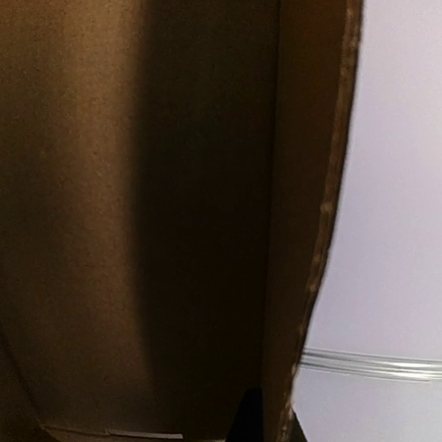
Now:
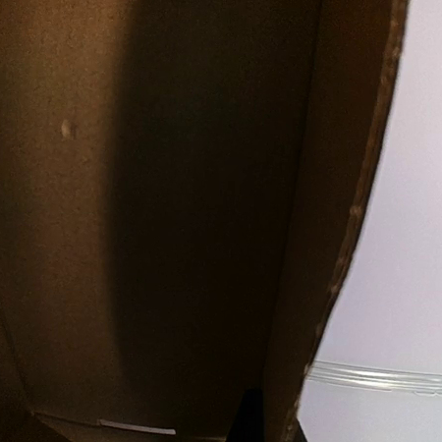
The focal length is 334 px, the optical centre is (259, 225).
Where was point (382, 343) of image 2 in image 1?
[418, 332]
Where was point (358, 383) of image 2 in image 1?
[394, 375]
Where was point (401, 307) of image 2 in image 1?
[436, 294]
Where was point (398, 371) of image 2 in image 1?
[435, 361]
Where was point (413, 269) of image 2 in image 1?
out of view
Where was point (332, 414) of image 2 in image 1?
[368, 407]
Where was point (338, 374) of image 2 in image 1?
[373, 366]
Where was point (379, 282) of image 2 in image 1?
[412, 268]
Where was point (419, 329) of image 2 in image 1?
out of view
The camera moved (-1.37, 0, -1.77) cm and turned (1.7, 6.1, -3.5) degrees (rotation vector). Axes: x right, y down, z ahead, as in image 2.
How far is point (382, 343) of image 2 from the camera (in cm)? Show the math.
Same point in image 1: (418, 332)
Lens distortion: too large to triangulate
Estimated depth ≈ 43.1 cm
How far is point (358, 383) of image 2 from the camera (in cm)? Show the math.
Same point in image 1: (394, 375)
Lens distortion: too large to triangulate
Estimated depth ≈ 45.2 cm
